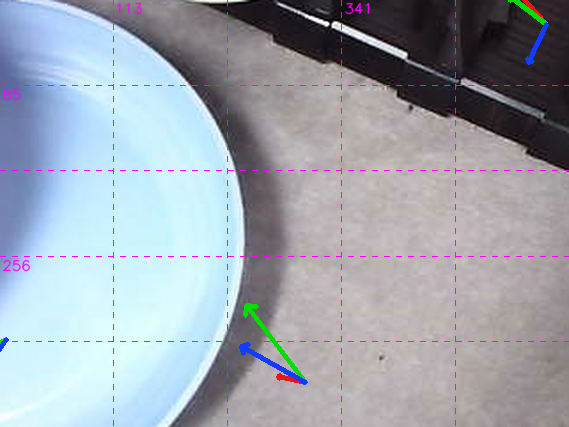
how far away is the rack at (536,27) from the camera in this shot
I'd estimate 0.331 metres.

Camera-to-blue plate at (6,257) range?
About 0.315 metres.

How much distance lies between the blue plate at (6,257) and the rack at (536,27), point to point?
Estimated: 0.228 metres.

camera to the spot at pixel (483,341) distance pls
About 0.298 metres from the camera.

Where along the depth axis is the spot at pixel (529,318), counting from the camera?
Maybe 0.300 metres.

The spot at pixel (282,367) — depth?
Depth: 0.300 metres.

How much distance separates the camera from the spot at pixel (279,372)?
Estimated at 0.300 metres.

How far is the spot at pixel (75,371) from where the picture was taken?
Around 0.299 metres.

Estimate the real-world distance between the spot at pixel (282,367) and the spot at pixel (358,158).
They're about 0.090 metres apart.

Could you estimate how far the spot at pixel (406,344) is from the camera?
0.300 metres.

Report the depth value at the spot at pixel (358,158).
It's about 0.327 metres away.

